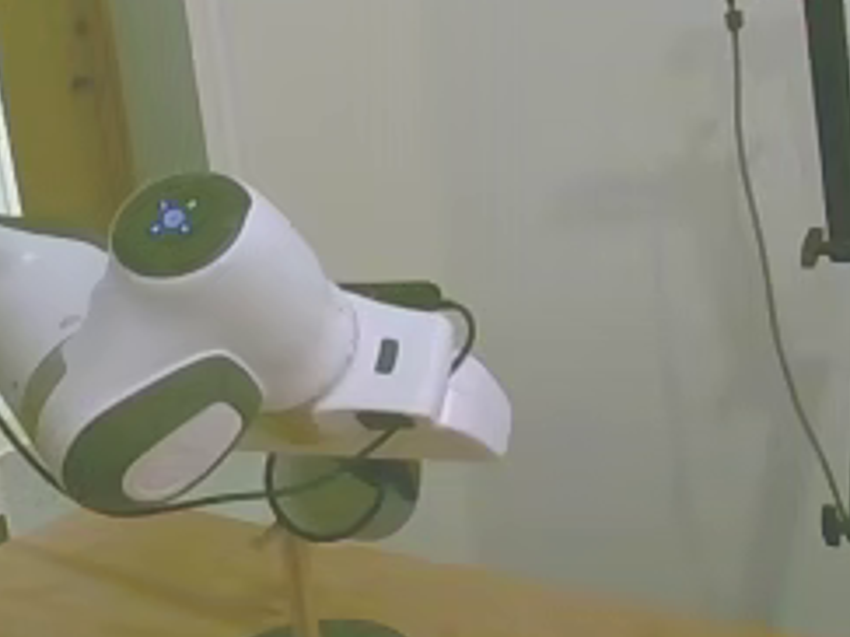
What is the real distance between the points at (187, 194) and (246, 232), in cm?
3.9
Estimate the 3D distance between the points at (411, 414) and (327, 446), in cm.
11.6
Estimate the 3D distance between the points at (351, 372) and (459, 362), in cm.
6.8
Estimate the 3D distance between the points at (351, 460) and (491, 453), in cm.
11.6
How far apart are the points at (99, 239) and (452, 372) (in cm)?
21.1
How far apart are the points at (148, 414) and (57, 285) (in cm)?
10.0
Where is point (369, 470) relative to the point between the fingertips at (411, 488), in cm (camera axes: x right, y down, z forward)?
-3.0, -1.6, -4.6
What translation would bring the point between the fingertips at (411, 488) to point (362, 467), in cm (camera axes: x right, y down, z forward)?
-3.5, -1.9, -5.0
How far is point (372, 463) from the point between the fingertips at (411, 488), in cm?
7.0
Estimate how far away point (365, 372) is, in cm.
75.7
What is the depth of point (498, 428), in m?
0.80
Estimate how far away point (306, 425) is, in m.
0.76
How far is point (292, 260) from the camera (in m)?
0.69
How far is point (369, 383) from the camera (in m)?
0.76
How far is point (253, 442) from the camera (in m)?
0.87
